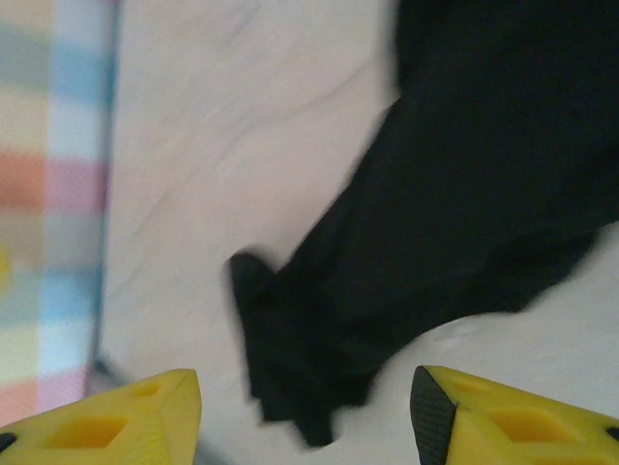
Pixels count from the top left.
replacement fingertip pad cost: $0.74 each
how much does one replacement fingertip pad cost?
One replacement fingertip pad costs $0.74.
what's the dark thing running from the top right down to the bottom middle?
crumpled black cloth
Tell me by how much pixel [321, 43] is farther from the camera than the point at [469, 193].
about 4.4 inches
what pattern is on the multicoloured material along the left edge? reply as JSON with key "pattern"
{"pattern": "checked"}
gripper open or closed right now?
open
